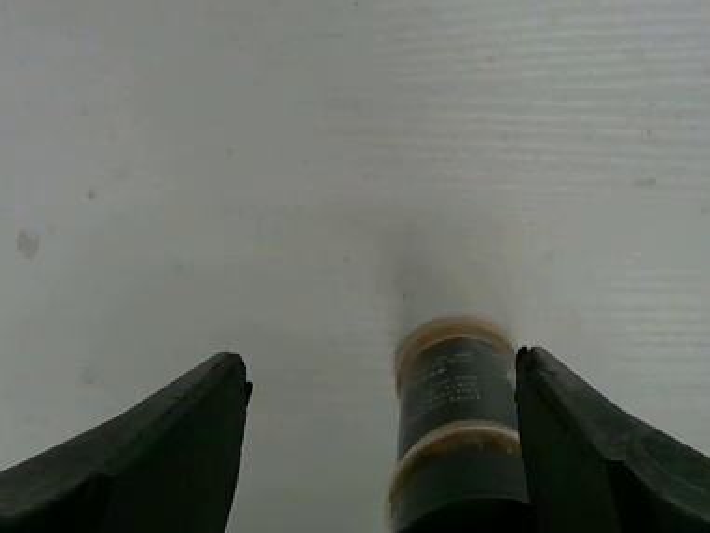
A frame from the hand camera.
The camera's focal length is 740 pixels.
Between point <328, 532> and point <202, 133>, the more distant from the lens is point <328, 532>.
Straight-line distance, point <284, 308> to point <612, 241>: 103 millimetres.
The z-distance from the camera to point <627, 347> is 227 millimetres.
